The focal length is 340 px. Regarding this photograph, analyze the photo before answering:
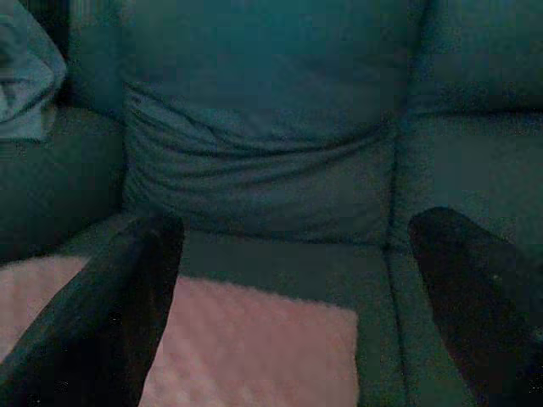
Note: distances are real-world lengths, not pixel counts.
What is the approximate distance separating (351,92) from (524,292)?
48.9 cm

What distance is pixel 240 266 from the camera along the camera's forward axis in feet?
1.699

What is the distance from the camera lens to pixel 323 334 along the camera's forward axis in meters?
0.342

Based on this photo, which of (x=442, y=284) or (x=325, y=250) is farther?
(x=325, y=250)

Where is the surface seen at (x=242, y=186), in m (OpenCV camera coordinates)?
(-0.047, -0.022, 0.568)

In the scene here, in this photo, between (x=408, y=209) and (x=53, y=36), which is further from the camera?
(x=53, y=36)

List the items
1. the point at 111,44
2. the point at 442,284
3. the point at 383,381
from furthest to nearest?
the point at 111,44, the point at 383,381, the point at 442,284

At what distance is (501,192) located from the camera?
19.72 inches

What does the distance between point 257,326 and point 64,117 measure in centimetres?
54.2

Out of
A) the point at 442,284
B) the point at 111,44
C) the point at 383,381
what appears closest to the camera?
the point at 442,284

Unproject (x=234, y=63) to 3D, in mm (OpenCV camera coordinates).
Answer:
(-54, -204, 506)

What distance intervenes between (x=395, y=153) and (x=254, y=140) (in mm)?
227

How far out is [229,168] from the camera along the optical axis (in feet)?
1.847

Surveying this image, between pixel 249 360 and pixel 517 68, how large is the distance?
519mm

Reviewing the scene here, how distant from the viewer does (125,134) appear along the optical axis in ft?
2.009

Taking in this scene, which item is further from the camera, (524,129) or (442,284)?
(524,129)

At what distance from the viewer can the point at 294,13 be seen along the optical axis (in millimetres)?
469

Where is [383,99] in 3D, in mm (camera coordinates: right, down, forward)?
(174, -154, 523)

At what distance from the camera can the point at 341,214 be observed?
56.3cm

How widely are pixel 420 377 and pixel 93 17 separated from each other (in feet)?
2.432

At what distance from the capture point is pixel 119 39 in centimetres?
56.2

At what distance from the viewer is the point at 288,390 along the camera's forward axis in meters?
0.262

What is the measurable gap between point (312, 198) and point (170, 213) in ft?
0.828
